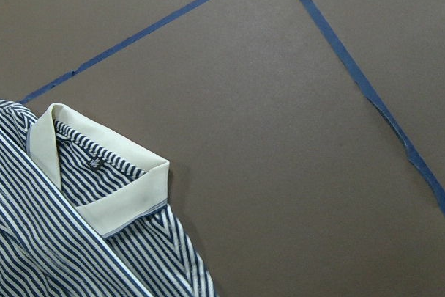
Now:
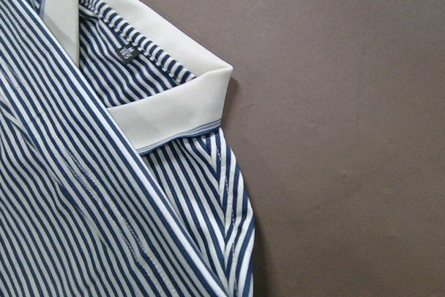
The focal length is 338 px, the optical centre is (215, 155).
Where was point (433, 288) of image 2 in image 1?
out of view
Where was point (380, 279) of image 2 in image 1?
out of view
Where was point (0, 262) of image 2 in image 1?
out of view
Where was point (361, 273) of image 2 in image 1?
out of view
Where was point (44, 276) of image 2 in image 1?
out of view
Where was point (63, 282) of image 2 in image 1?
out of view
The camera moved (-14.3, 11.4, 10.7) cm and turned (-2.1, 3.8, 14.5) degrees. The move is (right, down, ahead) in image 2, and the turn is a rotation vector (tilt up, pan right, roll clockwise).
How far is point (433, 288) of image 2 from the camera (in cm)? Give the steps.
Same point in image 1: out of view, so can't triangulate
Estimated depth: about 17.0 cm
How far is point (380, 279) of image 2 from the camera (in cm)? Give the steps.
Same point in image 1: out of view, so can't triangulate
Estimated depth: about 17.8 cm
